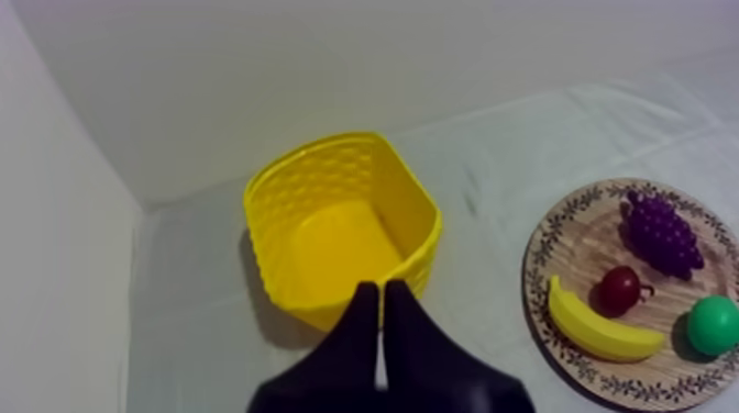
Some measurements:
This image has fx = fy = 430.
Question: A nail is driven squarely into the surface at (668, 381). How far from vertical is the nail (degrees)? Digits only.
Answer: 8

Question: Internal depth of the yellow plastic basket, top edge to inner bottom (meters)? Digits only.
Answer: 0.11

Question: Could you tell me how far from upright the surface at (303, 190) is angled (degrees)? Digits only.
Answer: 7

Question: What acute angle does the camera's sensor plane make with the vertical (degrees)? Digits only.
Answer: 48

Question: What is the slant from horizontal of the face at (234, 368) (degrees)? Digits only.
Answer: 0

